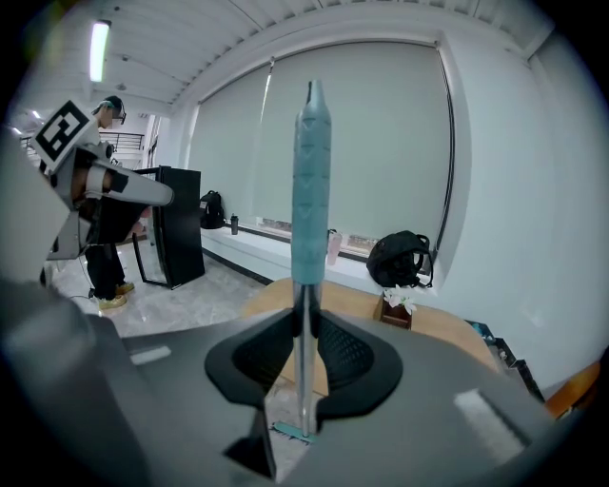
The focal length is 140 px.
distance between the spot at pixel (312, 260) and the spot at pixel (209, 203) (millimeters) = 1983
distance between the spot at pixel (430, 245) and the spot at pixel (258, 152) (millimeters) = 1761
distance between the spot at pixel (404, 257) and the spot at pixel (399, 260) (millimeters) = 37
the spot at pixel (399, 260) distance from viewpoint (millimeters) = 758
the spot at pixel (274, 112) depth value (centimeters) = 111.9
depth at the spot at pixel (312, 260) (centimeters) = 8.7
